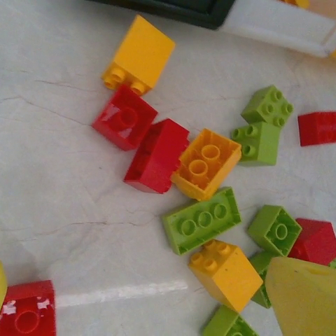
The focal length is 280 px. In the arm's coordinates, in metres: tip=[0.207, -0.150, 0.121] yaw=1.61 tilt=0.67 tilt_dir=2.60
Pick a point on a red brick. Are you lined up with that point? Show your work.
Red brick: pixel (26, 308)
Where the gripper would land if lowered vertically: (73, 233)
Gap right in the picture: about -0.031 m
Gap up in the picture: about -0.038 m
Picture right, in the arm's axes = (cos(yaw), sin(yaw)) = (cos(1.61), sin(1.61)) = (-0.039, 0.999)
Picture up, in the arm's axes = (-sin(yaw), cos(yaw)) = (-0.999, -0.039)
Move = gap right * picture right + gap up * picture up = -0.031 * (-0.039, 0.999) + (-0.038) * (-0.999, -0.039) = (0.039, -0.029) m
New position = tip + move = (0.207, -0.150) + (0.039, -0.029) = (0.246, -0.179) m
Length of the move = sqrt(0.039^2 + (-0.029)^2) = 0.049 m
Lined up (within 0.02 m)? 0.049 >= 0.02, so no
